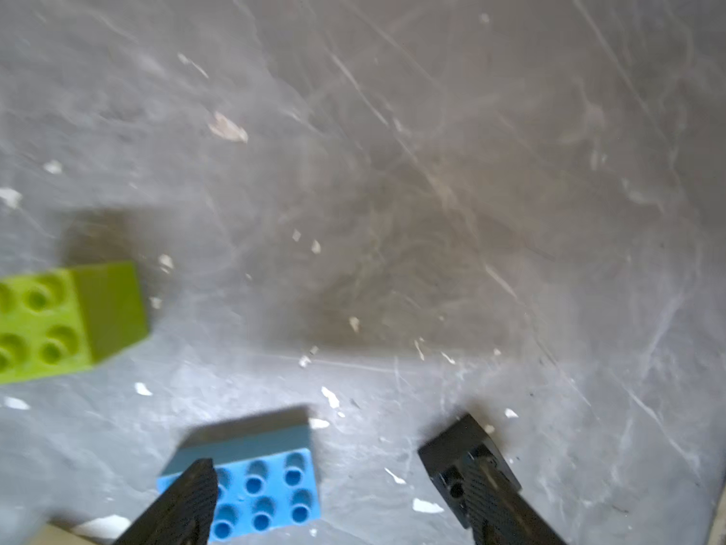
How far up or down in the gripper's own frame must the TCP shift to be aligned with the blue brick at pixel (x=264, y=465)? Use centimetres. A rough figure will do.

Down 4cm.

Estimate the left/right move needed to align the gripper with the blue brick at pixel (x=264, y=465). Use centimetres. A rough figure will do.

Left 3cm.

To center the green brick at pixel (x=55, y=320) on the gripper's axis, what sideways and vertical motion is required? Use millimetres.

Left 93mm, then up 32mm.

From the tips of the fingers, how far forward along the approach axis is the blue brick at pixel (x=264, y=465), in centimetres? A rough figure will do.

3cm.

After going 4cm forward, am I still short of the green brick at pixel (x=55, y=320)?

No.

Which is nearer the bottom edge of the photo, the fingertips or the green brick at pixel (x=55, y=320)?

The fingertips.

